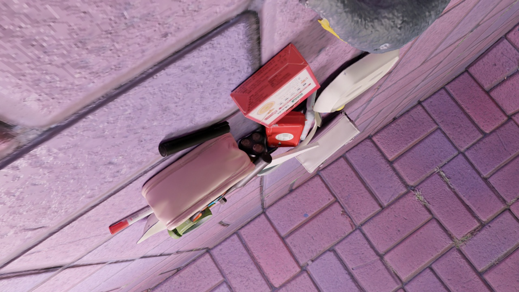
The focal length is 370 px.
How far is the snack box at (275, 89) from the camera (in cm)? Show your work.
Edge pixels: (243, 114), (307, 63)
Physical size parallel to the image plane: about 12.6 cm
Size in pixels = sqrt((307 - 243)^2 + (114 - 63)^2) = 82 px
Depth = focal length * physical size / size in pixels = 370 * 12.6 / 82 = 56.9 cm
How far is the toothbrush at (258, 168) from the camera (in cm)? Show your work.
Edge pixels: (221, 203), (270, 154)
Physical size parallel to the image plane: about 14.9 cm
Size in pixels = sqrt((270 - 221)^2 + (203 - 154)^2) = 69 px
Depth = focal length * physical size / size in pixels = 370 * 14.9 / 69 = 79.9 cm
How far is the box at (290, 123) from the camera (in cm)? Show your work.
Edge pixels: (315, 91), (268, 146)
Physical size parallel to the image plane: about 15.1 cm
Size in pixels = sqrt((315 - 268)^2 + (146 - 91)^2) = 72 px
Depth = focal length * physical size / size in pixels = 370 * 15.1 / 72 = 77.6 cm
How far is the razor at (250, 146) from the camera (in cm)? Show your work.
Edge pixels: (239, 149), (263, 134)
Physical size parallel to the image plane: about 6.2 cm
Size in pixels = sqrt((263 - 239)^2 + (149 - 134)^2) = 28 px
Depth = focal length * physical size / size in pixels = 370 * 6.2 / 28 = 81.9 cm
